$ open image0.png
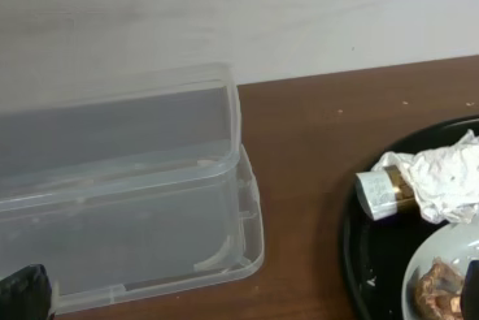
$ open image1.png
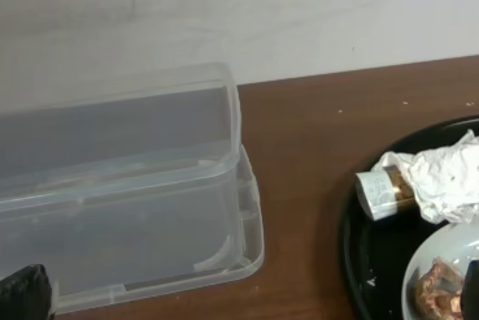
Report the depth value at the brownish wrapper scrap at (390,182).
Approximately 332 mm.
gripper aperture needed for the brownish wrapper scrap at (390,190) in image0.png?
Something like 38 mm.
